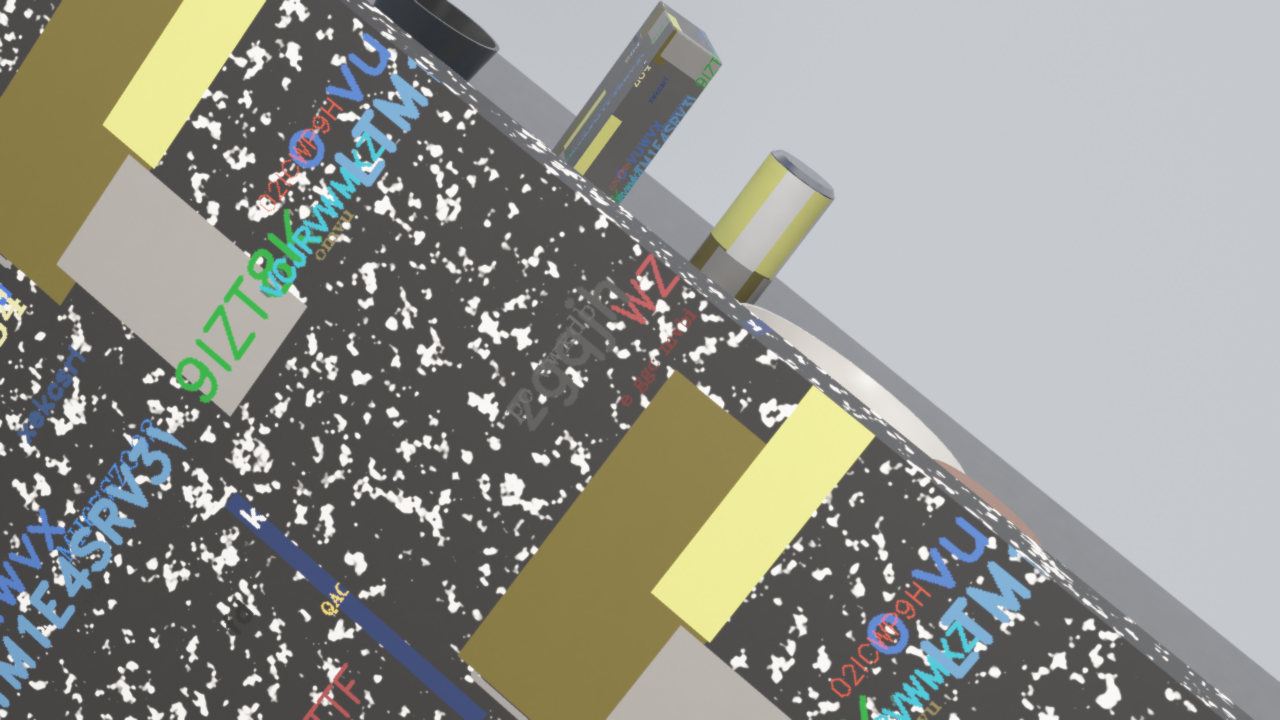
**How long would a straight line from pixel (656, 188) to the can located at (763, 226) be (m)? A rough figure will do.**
4.4 m

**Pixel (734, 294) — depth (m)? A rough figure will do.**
1.3 m

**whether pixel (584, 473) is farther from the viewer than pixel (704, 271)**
Nope

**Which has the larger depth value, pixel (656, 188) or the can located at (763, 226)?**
Pixel (656, 188)

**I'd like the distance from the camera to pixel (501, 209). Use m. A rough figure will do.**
0.4 m

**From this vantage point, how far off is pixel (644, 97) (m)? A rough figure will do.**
1.1 m

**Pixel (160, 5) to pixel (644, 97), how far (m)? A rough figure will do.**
0.7 m

